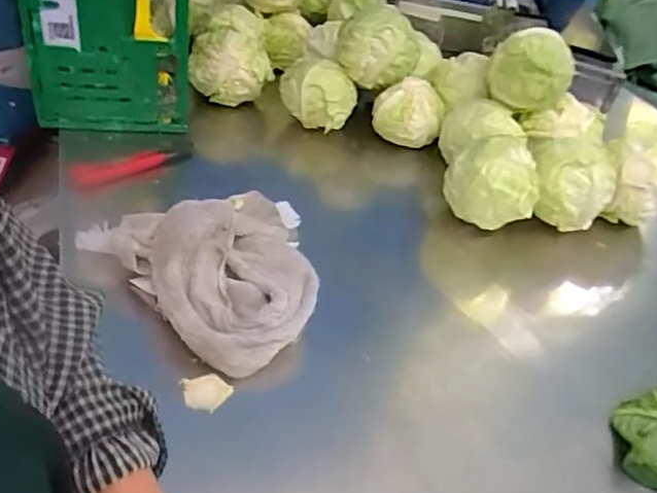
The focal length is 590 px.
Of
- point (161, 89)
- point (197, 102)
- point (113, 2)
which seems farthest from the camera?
point (197, 102)

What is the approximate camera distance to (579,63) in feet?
3.50

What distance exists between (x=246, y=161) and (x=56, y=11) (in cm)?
35.2

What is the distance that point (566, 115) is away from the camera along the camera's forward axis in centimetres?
87.6

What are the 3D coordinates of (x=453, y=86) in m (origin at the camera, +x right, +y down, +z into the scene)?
(0.193, -0.249, 0.951)

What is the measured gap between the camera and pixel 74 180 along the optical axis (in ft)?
2.47

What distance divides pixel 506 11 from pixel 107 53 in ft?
2.27

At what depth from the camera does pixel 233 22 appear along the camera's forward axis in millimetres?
992

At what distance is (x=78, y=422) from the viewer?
30.3cm

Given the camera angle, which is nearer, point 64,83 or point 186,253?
point 186,253

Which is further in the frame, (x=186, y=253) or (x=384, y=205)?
(x=384, y=205)

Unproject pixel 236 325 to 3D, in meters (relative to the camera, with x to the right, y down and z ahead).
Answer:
(-0.089, 0.076, 0.558)

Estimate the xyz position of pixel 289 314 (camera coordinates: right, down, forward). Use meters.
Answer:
(-0.038, 0.065, 0.555)

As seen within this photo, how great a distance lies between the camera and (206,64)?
913 millimetres

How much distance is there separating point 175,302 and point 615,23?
60.80 inches

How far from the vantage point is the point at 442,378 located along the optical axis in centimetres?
62.2

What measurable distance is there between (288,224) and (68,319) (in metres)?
0.43

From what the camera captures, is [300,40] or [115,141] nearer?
[115,141]

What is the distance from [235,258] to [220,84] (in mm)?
395

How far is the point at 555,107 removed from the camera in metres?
0.87

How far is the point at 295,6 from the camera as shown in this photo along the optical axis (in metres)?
1.06

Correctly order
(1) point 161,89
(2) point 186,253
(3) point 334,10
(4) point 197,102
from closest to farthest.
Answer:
1. (2) point 186,253
2. (1) point 161,89
3. (4) point 197,102
4. (3) point 334,10

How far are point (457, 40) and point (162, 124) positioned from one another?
0.59 m
